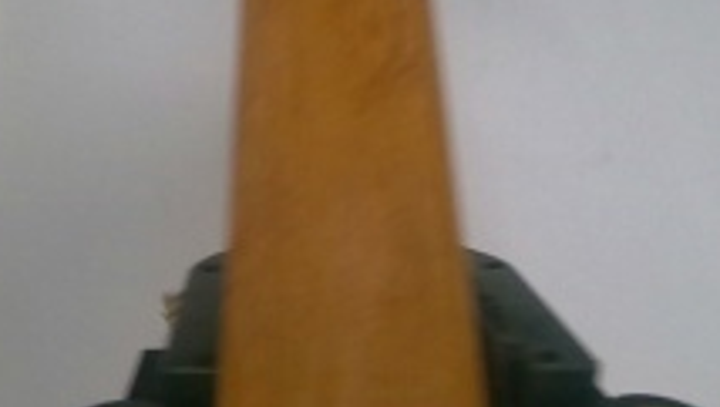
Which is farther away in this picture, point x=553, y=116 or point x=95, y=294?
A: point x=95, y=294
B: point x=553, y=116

B

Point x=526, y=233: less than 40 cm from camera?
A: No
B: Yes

B

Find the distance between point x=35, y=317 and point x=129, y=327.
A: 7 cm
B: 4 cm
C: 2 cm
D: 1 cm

C

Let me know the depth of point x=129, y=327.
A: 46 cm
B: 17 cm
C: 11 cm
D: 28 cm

B

